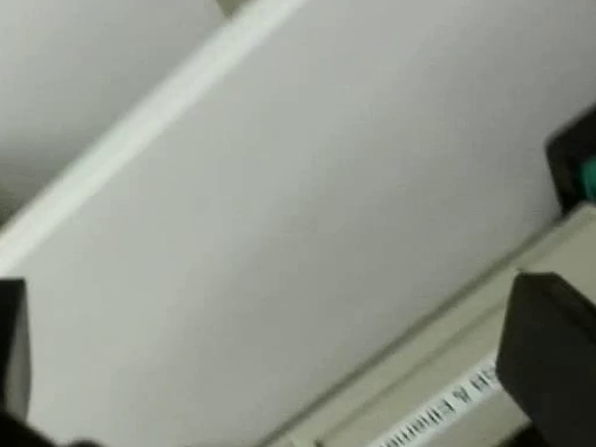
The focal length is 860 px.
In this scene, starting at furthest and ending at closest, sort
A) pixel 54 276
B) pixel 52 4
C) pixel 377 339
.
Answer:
pixel 52 4
pixel 377 339
pixel 54 276

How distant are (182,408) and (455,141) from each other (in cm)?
17.1

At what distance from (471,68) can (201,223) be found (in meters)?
0.13

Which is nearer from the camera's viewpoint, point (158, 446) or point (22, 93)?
point (158, 446)

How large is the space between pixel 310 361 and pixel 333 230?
0.246ft

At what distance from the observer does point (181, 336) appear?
0.38 m

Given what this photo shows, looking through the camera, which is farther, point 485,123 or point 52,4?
point 52,4

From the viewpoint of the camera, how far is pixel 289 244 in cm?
37.9

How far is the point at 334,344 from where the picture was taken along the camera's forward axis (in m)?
0.43

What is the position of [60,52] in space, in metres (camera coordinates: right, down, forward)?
(-0.178, -0.130, 0.636)

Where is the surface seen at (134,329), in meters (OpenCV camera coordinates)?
(-0.070, 0.045, 0.364)

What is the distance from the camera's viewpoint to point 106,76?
66.5 cm

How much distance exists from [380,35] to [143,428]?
7.93 inches

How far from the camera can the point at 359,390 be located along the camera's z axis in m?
0.38

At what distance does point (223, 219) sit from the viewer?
13.94 inches

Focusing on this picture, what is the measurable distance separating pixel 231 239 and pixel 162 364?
2.67 inches

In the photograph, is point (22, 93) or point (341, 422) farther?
point (22, 93)

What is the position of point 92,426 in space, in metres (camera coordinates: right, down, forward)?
(-0.093, 0.093, 0.379)

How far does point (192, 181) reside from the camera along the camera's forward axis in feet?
1.10

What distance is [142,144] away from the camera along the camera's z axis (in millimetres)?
317

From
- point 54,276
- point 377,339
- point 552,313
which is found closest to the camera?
point 552,313

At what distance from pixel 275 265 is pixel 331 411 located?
2.64 inches

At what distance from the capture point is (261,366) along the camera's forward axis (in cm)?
41.1
